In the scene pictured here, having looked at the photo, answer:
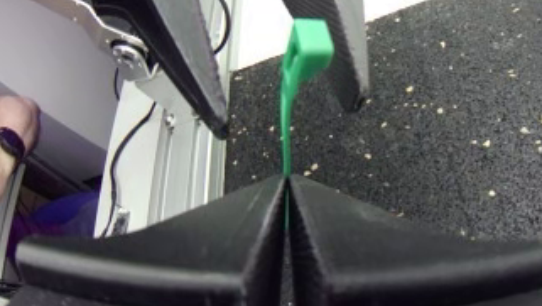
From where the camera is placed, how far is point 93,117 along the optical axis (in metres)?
1.428

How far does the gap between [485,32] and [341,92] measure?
10.51 inches

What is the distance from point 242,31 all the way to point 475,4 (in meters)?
0.298

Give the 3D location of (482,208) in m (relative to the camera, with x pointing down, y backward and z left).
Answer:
(0.045, -0.244, -0.148)

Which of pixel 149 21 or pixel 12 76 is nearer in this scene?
pixel 149 21

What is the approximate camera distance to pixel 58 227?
3.215 feet

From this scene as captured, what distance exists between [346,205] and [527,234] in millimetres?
221

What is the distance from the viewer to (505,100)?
0.857 ft

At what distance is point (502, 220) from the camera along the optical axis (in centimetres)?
23.3

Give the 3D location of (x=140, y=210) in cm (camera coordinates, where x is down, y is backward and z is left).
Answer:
(7.4, -44.7, 15.7)

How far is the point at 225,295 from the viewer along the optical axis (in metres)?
0.041

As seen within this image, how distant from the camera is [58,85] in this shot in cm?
129.8

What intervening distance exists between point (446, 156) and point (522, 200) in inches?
2.77

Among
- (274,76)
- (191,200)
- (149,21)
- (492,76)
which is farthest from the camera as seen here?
(274,76)

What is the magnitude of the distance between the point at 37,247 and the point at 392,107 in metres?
0.309

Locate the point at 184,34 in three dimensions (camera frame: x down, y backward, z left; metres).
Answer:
(-0.027, -0.086, 0.021)

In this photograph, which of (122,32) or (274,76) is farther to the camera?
(274,76)

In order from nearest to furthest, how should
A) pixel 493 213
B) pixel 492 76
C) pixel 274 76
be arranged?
pixel 493 213 < pixel 492 76 < pixel 274 76

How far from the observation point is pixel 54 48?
4.301 ft

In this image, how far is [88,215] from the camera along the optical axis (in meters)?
0.915

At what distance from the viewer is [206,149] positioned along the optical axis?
0.376 meters

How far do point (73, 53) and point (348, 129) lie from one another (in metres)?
1.427

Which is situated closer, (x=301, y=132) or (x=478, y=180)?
(x=478, y=180)
